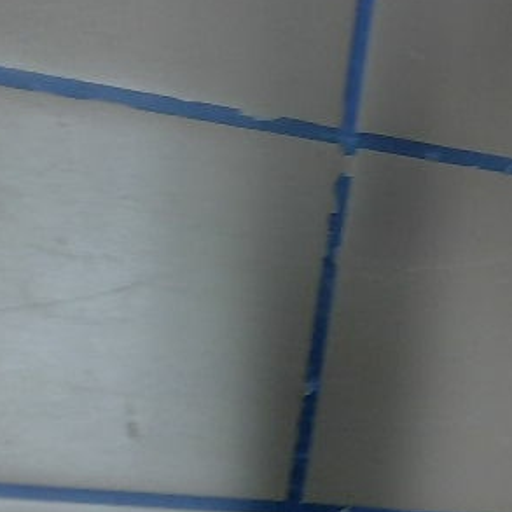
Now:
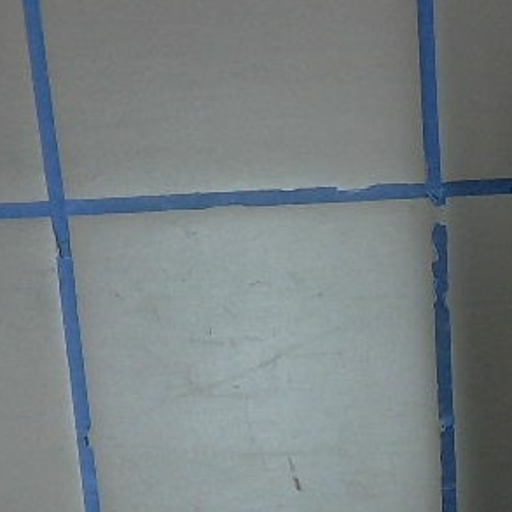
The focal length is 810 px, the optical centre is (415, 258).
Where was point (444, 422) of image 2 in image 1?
[310, 385]
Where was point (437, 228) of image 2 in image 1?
[342, 178]
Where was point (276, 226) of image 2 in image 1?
[166, 138]
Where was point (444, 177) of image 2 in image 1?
[360, 127]
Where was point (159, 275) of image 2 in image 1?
[15, 165]
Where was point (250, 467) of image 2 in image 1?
[79, 404]
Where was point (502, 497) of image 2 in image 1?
[352, 475]
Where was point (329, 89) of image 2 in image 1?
[256, 3]
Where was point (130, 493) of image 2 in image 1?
out of view
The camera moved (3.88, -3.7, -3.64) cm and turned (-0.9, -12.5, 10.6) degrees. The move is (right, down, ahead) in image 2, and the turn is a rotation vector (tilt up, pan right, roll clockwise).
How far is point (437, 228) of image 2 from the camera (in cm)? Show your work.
Match in image 1: (342, 178)
Lens distortion: small
Without the rotation = (342, 178) rotated by (0.9, 12.5, -10.6) degrees = (504, 163)
Disparity in x = 504 - 437 = 67 px
Pixels from centre = 504 - 415 = 89 px
Depth = (focal length × move right - pixels from centre × move ahead) / disparity = (810 × 3.88 - 89 × (-3.64)) / 67 = (3142.8 - (-323.96)) / 67 = 3466.76 / 67 = 51.7 cm
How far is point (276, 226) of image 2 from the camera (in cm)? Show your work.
Match in image 1: (166, 138)
Lens distortion: small
Without the rotation = (166, 138) rotated by (0.9, 12.5, -10.6) degrees = (331, 161)
Disparity in y = 161 - 226 = -65 px
Pixels from centre = 161 - 258 = -97 px
Depth = (focal length × move down - pixels from centre × move ahead) / disparity = (810 × (-3.7) - (-97) × (-3.64)) / (-65) = (-2997 - 353.08) / (-65) = -3350.08 / (-65) = 51.5 cm
